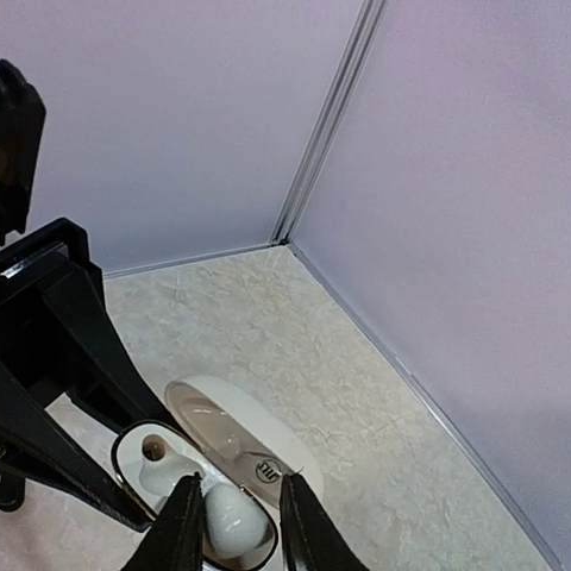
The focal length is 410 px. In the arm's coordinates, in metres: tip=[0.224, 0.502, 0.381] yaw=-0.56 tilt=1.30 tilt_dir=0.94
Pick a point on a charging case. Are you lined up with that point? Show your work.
Charging case: at (236, 445)
Where the gripper would land if lowered vertically: (240, 492)
Gap right in the image ≈ -0.002 m
Gap up in the image ≈ 0.014 m
Image right, in the arm's axes = (cos(yaw), sin(yaw)) = (cos(-0.56), sin(-0.56)) = (0.847, -0.531)
Image up, in the arm's axes = (-sin(yaw), cos(yaw)) = (0.531, 0.847)
Move = gap right * image right + gap up * image up = -0.002 * (0.847, -0.531) + 0.014 * (0.531, 0.847) = (0.006, 0.013) m
Goal = tip + move = (0.224, 0.502) + (0.006, 0.013) = (0.230, 0.515) m
Distance to move = sqrt(0.006^2 + 0.013^2) = 0.014 m
Lined up (within 0.02 m)? 0.014 < 0.02, so yes
